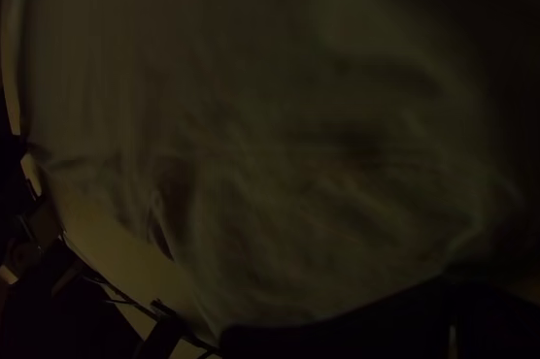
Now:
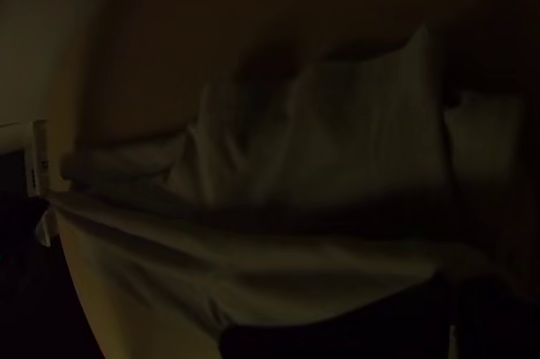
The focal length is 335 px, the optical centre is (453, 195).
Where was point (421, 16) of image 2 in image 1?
out of view
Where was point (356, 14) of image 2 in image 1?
out of view
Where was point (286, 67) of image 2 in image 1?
out of view
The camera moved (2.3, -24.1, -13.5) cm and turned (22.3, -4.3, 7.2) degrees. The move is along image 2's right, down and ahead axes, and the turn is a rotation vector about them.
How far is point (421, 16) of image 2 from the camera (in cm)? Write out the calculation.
Match in image 1: out of view, so can't triangulate
Depth by eye ≈ 13.5 cm
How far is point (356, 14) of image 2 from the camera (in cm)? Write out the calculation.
Match in image 1: out of view, so can't triangulate
Depth by eye ≈ 13.9 cm
